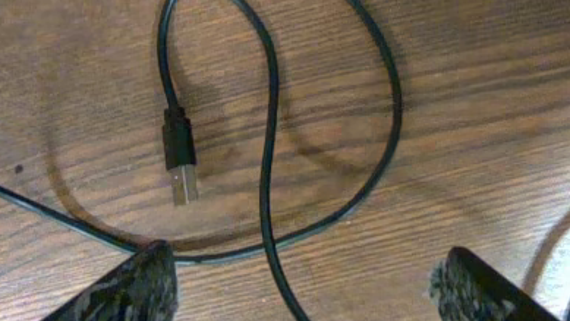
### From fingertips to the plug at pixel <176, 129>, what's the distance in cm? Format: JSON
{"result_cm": 9.4}

